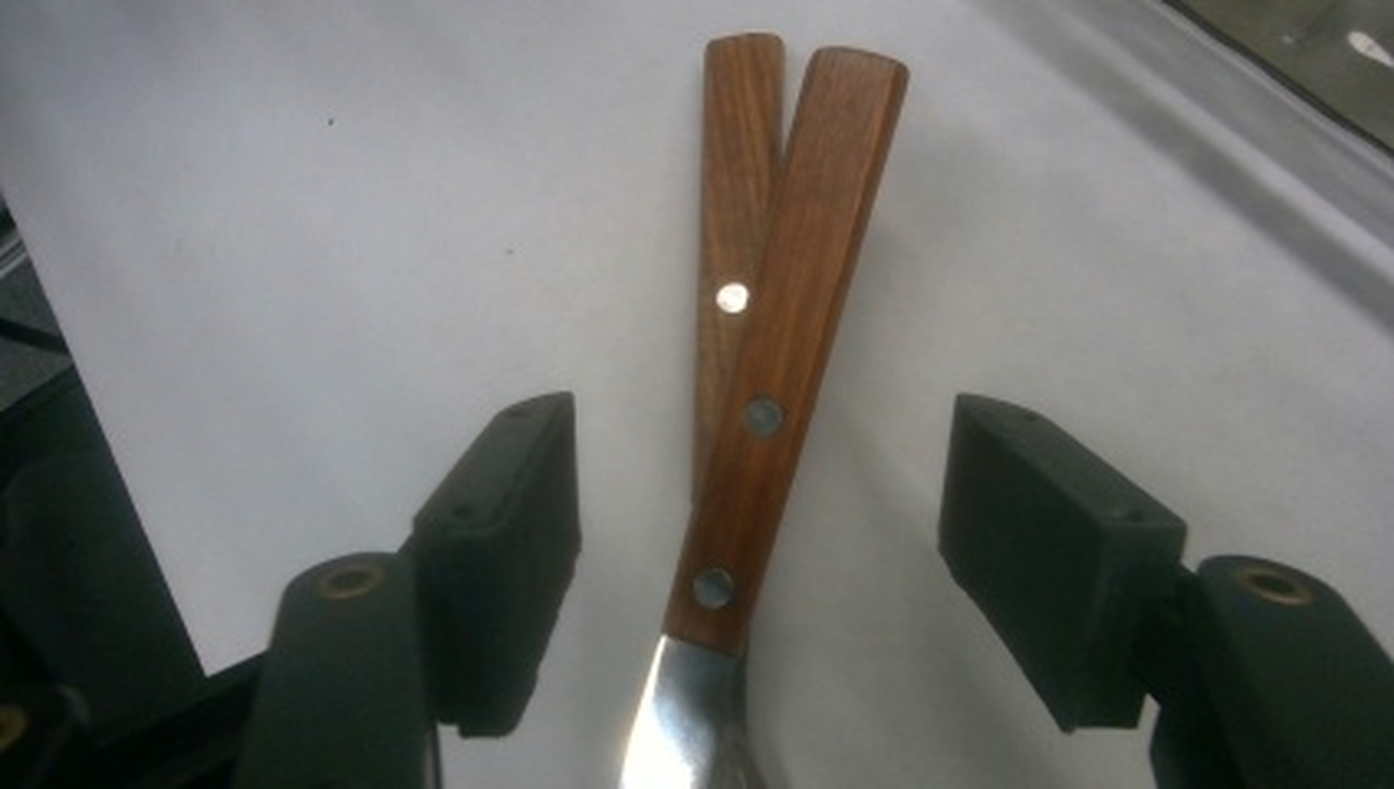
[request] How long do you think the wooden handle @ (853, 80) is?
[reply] 3.8 in
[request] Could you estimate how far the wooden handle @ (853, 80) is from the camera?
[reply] 4.5 in
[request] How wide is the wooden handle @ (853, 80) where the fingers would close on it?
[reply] 0.5 in
